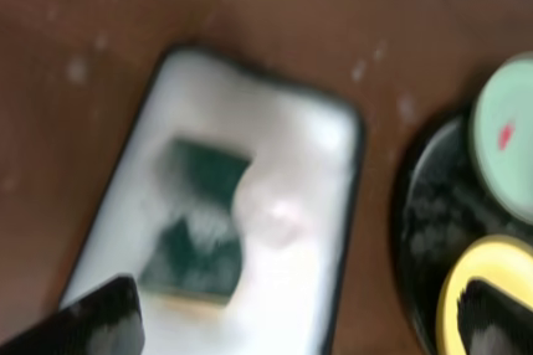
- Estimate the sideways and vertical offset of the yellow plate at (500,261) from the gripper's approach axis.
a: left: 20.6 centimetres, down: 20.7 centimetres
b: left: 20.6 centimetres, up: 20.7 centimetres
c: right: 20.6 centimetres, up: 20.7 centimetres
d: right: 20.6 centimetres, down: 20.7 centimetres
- d: right: 20.6 centimetres, down: 20.7 centimetres
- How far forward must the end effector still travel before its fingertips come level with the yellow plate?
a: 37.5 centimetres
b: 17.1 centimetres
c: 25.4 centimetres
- c: 25.4 centimetres
